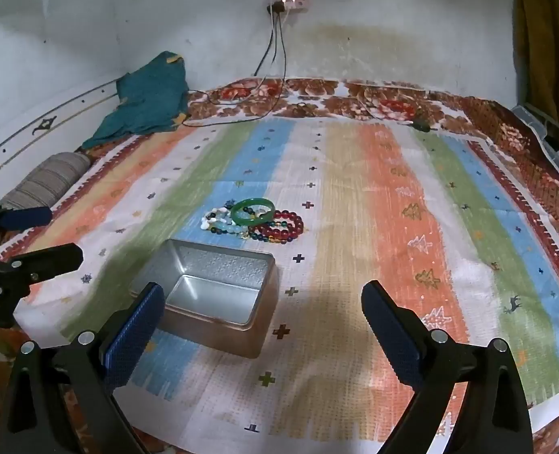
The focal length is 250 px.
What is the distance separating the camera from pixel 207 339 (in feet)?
0.730

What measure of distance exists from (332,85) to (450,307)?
928 millimetres

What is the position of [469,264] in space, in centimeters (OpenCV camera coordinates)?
(28.7, 5.9, 29.2)

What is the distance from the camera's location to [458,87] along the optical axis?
0.765 meters

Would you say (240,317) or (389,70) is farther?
(389,70)

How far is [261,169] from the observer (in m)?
0.529

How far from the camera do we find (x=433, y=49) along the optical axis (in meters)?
0.697

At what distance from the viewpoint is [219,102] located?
0.934 metres

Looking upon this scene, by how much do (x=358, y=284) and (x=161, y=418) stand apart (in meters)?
0.270

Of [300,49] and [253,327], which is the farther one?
[300,49]

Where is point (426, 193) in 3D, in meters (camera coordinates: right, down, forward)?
(0.291, -0.064, 0.426)

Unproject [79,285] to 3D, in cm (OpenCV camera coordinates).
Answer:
(-31.7, 9.8, 29.5)

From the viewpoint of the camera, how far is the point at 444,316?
0.788ft

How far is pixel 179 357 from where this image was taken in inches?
8.75

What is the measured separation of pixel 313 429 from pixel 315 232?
0.268 metres

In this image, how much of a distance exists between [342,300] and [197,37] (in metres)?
1.237

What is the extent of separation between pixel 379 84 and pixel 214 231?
92.6 centimetres

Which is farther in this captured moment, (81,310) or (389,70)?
(389,70)

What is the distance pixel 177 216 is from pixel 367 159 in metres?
0.419

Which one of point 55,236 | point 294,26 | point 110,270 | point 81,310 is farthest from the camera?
point 294,26

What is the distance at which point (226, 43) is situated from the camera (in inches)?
34.85

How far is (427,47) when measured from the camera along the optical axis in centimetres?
70.1

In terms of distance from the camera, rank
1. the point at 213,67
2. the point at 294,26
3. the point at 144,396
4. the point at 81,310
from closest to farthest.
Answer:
1. the point at 144,396
2. the point at 81,310
3. the point at 294,26
4. the point at 213,67
